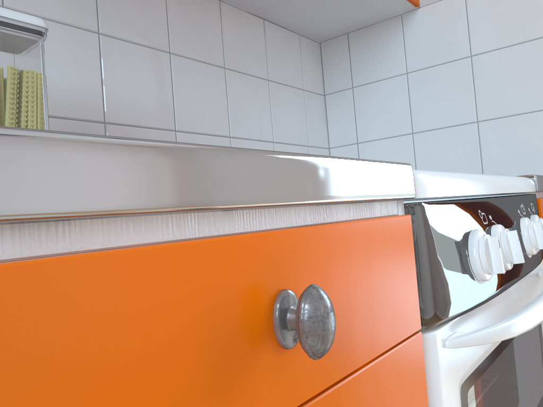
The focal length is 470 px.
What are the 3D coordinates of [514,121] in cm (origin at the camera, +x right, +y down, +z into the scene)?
(69, -21, 126)

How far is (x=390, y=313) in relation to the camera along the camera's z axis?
38 cm

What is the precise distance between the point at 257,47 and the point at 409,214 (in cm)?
106

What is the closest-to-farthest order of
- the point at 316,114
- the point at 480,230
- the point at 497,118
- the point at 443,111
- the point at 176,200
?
the point at 176,200
the point at 480,230
the point at 497,118
the point at 443,111
the point at 316,114

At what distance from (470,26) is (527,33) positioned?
0.15 m

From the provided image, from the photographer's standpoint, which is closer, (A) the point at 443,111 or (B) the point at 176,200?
(B) the point at 176,200

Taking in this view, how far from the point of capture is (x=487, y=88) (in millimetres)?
1298

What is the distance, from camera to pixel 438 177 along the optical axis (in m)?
0.50

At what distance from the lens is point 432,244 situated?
0.46 metres

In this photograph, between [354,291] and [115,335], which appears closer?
[115,335]

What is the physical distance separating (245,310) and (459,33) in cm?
135

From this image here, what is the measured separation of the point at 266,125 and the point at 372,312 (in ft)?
3.49

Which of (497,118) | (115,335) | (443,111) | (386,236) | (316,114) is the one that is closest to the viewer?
(115,335)

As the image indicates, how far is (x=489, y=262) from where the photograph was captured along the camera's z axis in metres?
0.52

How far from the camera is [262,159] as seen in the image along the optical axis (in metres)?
0.27

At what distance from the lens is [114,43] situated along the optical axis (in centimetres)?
99

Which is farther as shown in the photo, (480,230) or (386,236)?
(480,230)

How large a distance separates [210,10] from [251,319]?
1133 mm

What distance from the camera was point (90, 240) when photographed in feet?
0.64

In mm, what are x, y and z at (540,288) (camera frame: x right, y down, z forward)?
(511, 163, 849)

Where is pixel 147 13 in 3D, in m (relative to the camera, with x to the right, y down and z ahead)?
(-0.25, -0.42, 1.07)

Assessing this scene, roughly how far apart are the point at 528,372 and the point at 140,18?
1.01 meters

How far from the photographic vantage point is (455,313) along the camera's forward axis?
47cm
